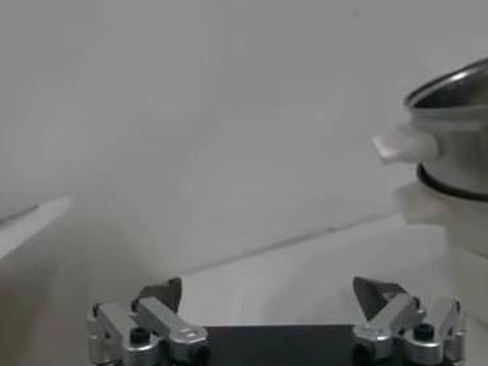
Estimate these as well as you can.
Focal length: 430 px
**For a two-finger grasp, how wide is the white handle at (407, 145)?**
0.055 m wide.

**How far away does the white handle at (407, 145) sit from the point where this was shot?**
The depth is 0.361 m.

